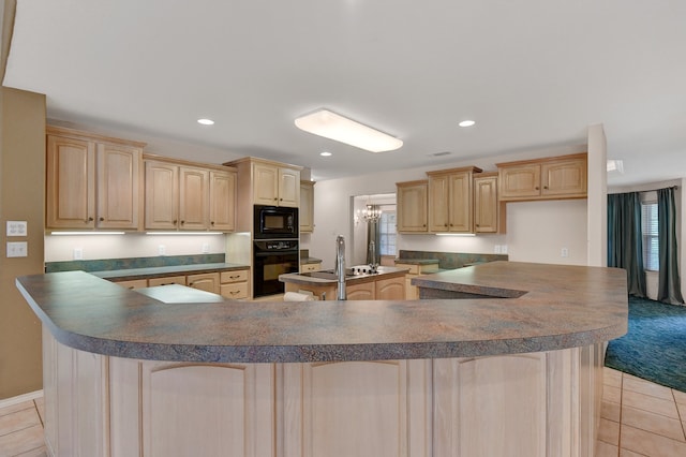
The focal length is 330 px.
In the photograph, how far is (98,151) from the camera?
3193mm

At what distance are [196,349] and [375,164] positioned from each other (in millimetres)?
4874

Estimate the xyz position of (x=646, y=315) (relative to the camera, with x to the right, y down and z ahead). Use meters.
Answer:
(5.06, 1.45, 5.57)

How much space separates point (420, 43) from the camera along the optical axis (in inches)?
76.1

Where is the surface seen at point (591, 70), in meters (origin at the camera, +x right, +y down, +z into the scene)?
(1.66, -1.06, 2.24)

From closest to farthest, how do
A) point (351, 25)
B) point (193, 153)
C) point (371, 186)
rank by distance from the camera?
point (351, 25), point (193, 153), point (371, 186)

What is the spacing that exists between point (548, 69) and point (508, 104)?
25.0 inches

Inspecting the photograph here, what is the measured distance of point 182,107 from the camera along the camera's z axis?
293cm

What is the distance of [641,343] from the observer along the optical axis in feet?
13.4

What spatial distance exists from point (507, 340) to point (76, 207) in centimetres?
363

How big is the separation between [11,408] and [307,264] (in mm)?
3400

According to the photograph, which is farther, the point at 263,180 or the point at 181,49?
the point at 263,180

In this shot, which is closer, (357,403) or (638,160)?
(357,403)

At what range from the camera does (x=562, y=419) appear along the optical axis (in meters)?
1.08

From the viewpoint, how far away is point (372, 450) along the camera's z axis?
38.8 inches

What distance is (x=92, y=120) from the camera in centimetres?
326

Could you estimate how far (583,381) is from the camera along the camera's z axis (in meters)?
1.26

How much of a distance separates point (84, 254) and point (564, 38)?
14.4 ft

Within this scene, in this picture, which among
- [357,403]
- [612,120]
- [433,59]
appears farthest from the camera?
[612,120]

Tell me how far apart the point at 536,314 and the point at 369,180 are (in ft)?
17.7

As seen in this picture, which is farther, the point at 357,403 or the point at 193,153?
the point at 193,153

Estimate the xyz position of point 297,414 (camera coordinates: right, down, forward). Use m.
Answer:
(-0.13, 0.53, 0.96)

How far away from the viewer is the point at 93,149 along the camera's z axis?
10.4 feet
